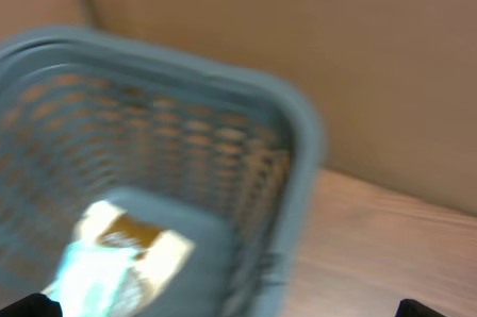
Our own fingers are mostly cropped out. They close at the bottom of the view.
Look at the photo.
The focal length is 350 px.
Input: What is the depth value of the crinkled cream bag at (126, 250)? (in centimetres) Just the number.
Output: 45
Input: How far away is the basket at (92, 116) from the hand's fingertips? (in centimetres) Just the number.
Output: 35
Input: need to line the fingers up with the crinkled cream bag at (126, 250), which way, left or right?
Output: left
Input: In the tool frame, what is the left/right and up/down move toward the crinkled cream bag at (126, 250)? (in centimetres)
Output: left 13; down 19
